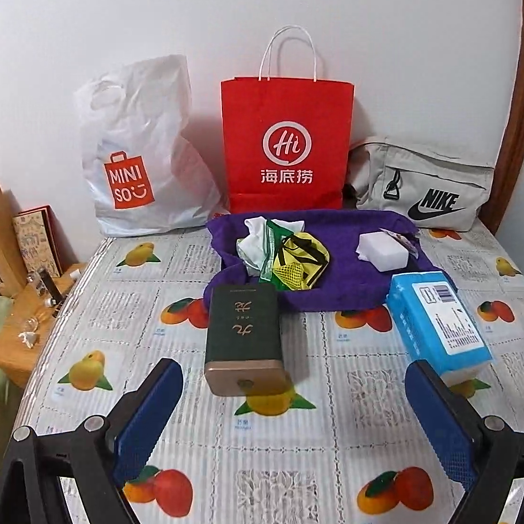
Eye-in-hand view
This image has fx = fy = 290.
The red paper bag near (287,130) or the blue tissue pack near (437,329): which one is farther away from the camera?

the red paper bag

From the camera, how far is the white Miniso bag near (149,182)?

41.4 centimetres

how far away is the red paper bag near (287,130) from the white Miniso bag near (149,182)

24.7 centimetres

How far off is the yellow pouch near (302,259) from whoever took this picture?

42.4 centimetres

How wide should I open the fingers to get around the yellow pouch near (302,259)?

7.4 centimetres

